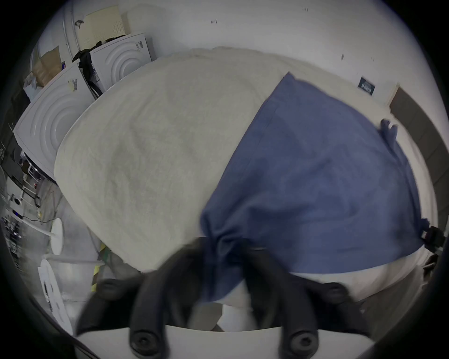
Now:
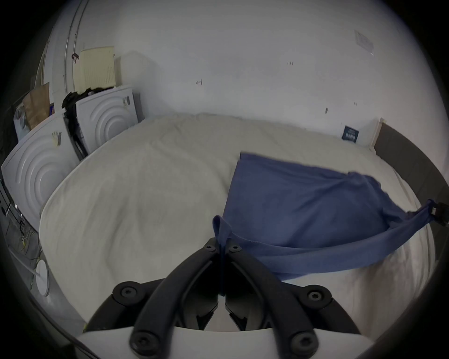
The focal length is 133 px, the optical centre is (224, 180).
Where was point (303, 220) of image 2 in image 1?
[314, 98]
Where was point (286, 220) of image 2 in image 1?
[299, 94]
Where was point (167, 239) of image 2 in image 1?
[196, 97]
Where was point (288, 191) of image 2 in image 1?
[300, 82]
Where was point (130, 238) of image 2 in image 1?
[160, 104]
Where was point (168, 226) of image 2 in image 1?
[197, 92]
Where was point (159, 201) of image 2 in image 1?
[188, 83]
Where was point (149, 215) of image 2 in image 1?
[179, 90]
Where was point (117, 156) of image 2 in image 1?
[140, 77]
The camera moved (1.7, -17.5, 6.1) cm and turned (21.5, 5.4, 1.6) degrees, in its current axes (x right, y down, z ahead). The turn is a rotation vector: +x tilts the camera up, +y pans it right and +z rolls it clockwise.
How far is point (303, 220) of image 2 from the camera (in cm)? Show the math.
Match in image 1: (314, 98)
Lens distortion: too large to triangulate
Depth ≈ 22.9 cm
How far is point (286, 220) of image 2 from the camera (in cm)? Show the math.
Match in image 1: (299, 94)
Lens distortion: too large to triangulate
Depth ≈ 23.3 cm
